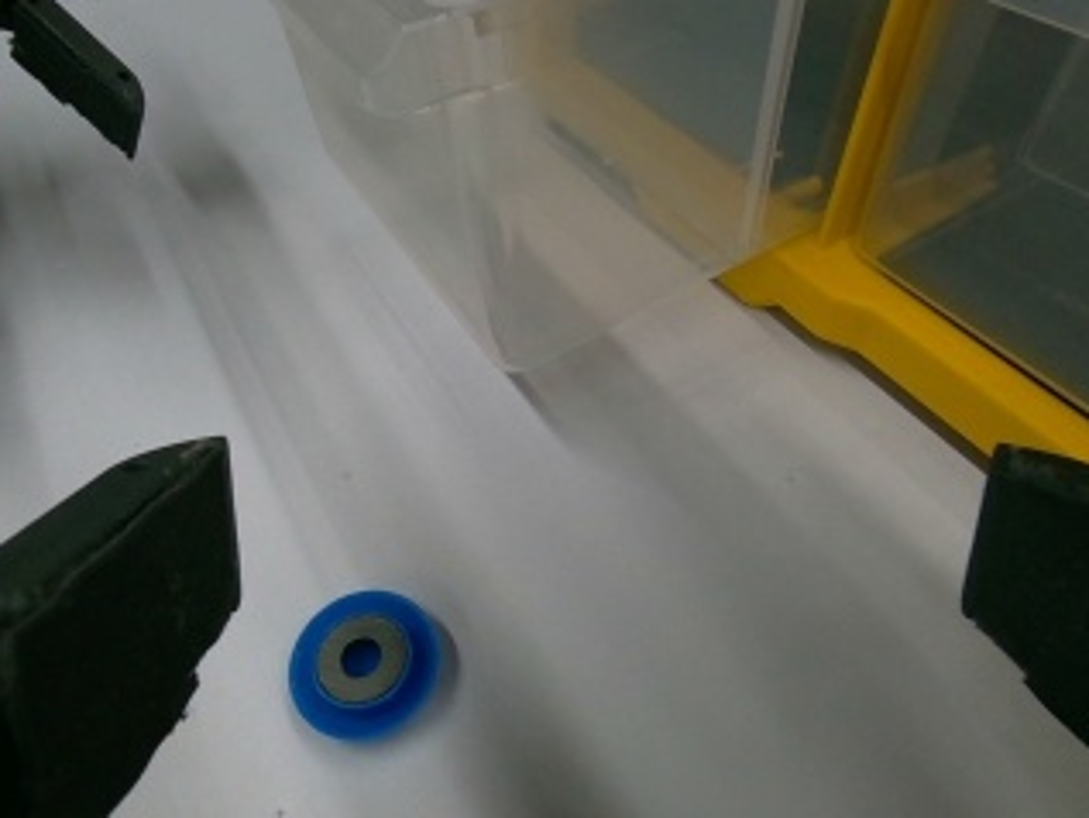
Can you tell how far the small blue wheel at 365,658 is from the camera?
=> Looks like 0.146 meters.
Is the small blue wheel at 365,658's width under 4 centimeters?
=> yep
